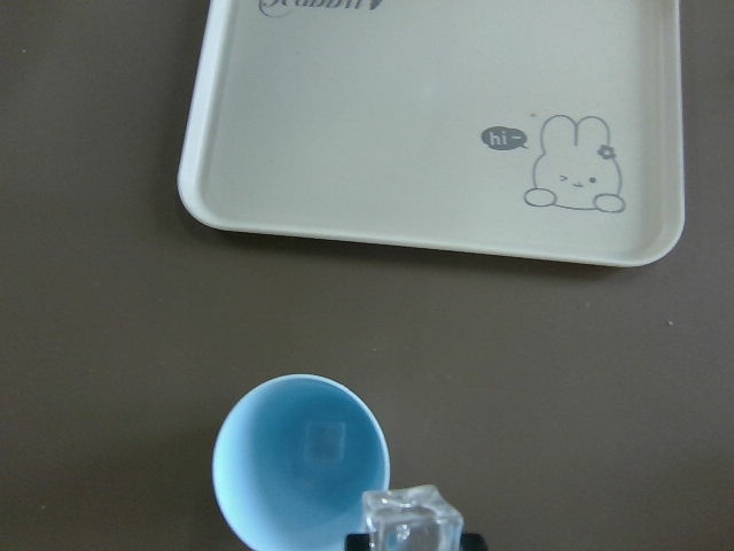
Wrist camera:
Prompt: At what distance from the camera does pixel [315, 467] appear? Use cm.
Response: Somewhere near 29.9 centimeters.

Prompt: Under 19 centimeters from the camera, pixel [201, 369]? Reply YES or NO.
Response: NO

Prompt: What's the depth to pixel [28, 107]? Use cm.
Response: It's 37.0 centimeters away.

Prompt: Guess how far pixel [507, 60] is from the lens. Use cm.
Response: That's 34.8 centimeters.

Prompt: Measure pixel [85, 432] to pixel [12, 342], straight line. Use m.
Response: Just about 0.077 meters.

